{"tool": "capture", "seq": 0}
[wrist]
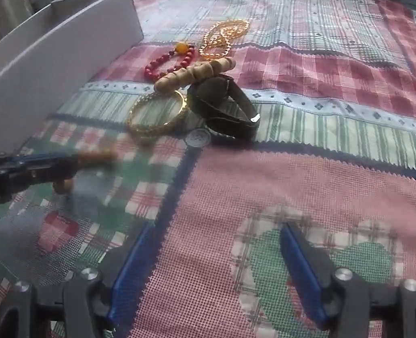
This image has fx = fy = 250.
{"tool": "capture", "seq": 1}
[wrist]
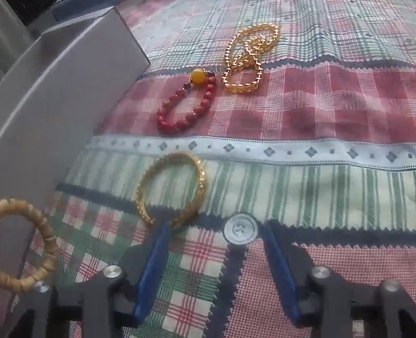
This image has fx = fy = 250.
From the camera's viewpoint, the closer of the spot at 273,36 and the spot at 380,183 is the spot at 380,183.
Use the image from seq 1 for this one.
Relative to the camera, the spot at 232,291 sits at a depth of 5.7 inches.
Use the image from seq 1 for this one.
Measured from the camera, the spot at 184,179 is 7.8 inches away.
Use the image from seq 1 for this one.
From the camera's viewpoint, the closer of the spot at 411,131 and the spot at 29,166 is the spot at 411,131.
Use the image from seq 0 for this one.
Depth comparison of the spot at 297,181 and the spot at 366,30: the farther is the spot at 366,30.
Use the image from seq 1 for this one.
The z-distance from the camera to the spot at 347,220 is 5.4 inches.
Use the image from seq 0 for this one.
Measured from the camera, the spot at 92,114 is 10.6 inches away.
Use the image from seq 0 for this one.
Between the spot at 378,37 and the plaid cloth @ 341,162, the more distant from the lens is the spot at 378,37.
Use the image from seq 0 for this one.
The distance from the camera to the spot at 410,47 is 10.5 inches.
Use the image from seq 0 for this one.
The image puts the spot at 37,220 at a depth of 7.8 inches.
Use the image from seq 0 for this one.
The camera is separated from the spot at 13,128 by 9.6 inches.
